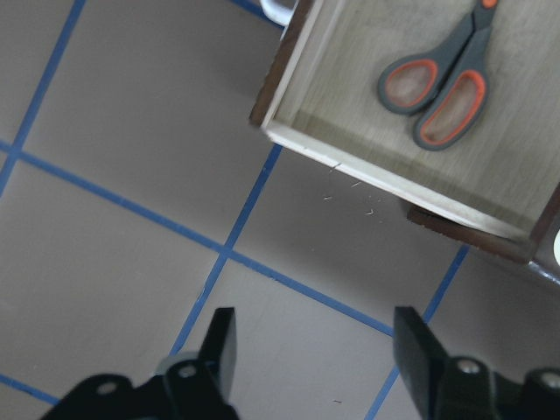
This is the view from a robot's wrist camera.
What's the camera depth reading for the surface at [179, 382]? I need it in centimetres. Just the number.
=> 9.9
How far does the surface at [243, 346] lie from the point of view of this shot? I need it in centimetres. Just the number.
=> 44.0
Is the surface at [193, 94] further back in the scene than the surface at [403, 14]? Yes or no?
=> yes
